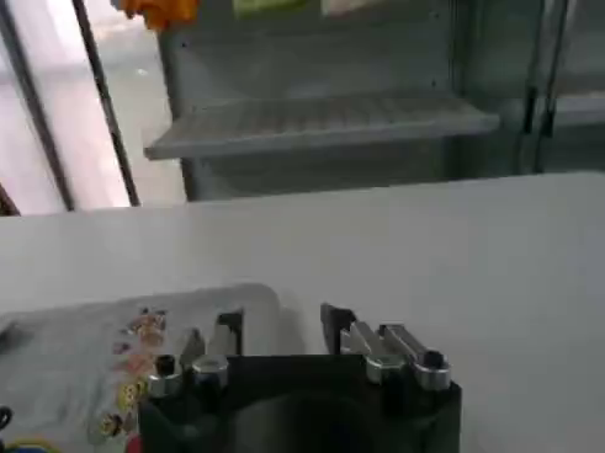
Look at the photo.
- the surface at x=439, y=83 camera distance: 133.5 cm
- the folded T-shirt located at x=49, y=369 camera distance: 25.2 cm
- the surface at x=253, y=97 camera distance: 136.9 cm
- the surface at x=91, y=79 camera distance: 157.8 cm
